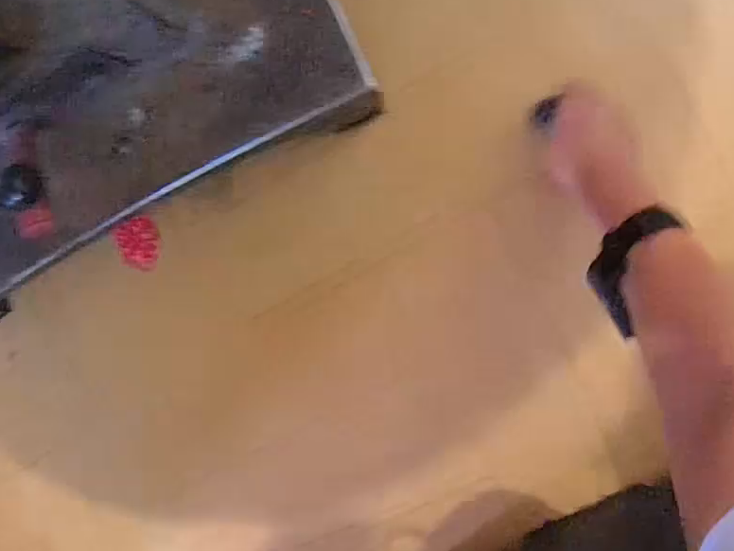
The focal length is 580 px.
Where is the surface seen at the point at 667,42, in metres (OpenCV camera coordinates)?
(0.292, -0.232, 0.480)

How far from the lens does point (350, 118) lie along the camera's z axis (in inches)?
21.76

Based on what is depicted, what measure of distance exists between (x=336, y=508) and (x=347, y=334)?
190 mm

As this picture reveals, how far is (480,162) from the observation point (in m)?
0.54

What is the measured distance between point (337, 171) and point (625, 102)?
0.29 meters

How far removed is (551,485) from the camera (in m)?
0.54

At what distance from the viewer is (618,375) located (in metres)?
0.52

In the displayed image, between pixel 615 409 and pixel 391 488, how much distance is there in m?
0.24

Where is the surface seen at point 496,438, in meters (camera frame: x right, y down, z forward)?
(0.127, 0.158, 0.544)

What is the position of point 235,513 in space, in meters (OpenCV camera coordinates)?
(-0.147, 0.266, 0.601)

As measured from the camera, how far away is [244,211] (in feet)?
1.89

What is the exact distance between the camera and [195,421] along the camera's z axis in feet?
1.95

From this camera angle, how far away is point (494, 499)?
0.55 meters

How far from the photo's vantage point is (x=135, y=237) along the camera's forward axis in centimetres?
58.8

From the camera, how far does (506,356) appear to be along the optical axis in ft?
1.77
